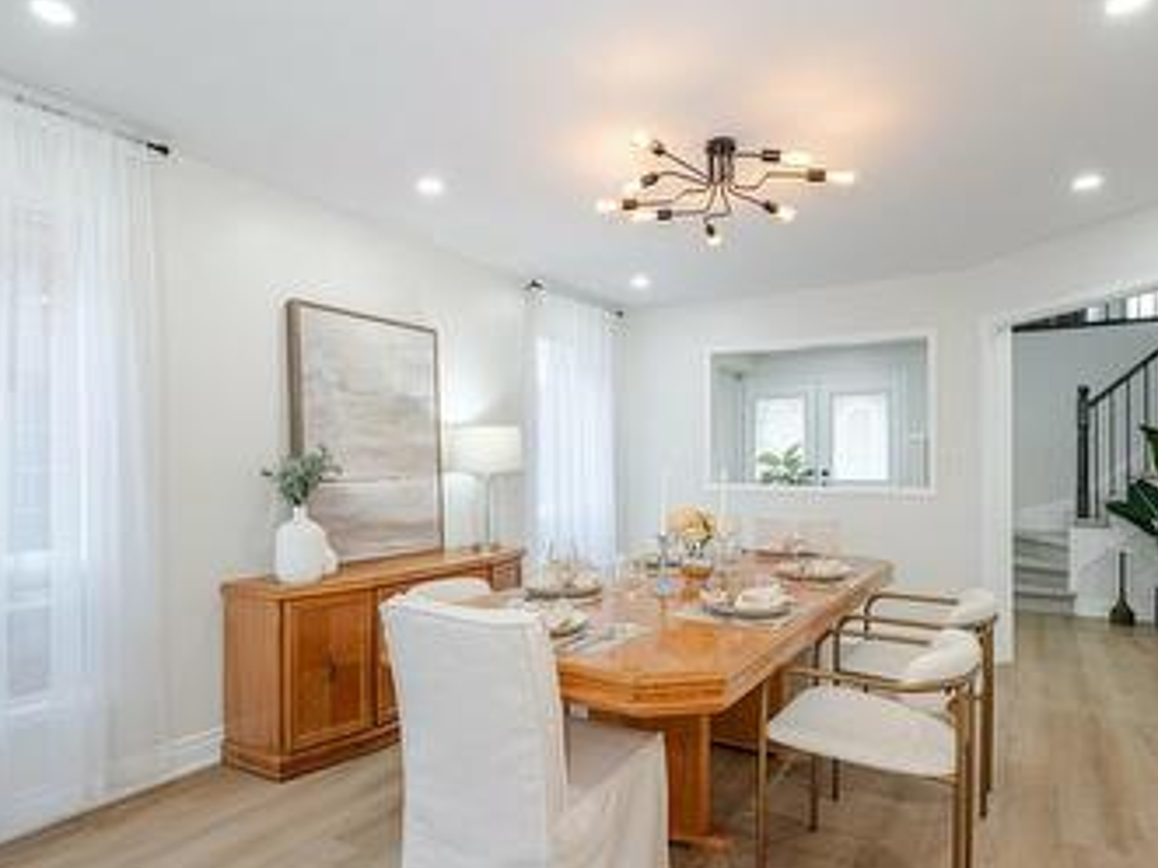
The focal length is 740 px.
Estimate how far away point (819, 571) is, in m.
3.154
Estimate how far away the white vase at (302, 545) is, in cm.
322.4
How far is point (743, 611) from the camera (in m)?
2.459
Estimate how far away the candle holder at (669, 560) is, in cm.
281.1
